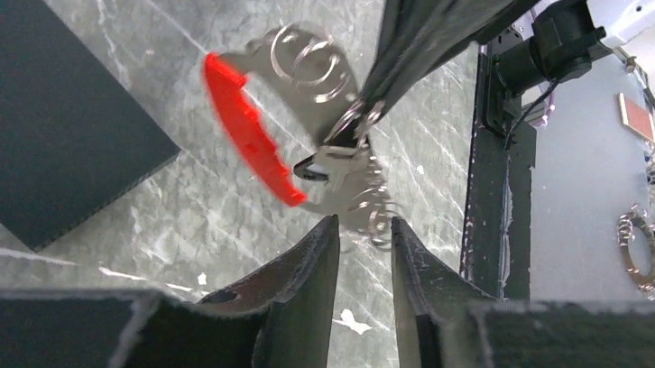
To swap the black block at pixel 86,145 and the red strip at pixel 240,118, which way should someone at the camera slide the black block at pixel 86,145, right or left?
Answer:
right
If I stand where the camera is, which way do I move my hand to go from the red strip at pixel 240,118 to the black block at pixel 86,145, right or left?
Answer:
left
